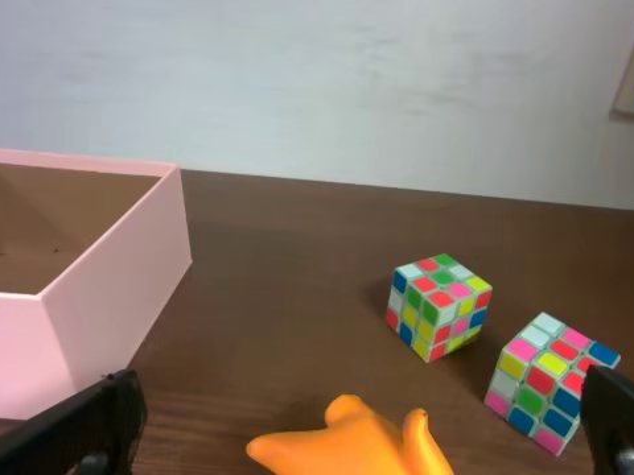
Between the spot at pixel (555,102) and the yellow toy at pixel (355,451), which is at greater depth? spot at pixel (555,102)
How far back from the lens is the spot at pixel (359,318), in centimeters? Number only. 37.3
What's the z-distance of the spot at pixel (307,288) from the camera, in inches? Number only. 16.0
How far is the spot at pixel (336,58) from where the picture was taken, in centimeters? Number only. 54.0
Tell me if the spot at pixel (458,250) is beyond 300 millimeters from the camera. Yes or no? Yes
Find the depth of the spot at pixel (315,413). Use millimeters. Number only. 288
